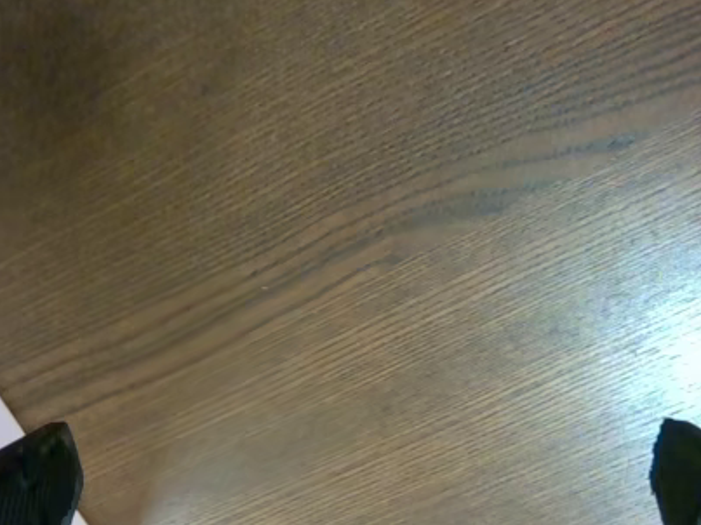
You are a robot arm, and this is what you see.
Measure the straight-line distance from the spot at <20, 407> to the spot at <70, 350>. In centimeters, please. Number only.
3.5

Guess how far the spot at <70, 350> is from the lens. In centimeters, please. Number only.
22.6

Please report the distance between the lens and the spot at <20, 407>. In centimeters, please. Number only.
23.3

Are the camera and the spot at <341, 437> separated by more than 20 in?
no

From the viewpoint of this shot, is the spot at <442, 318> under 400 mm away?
yes

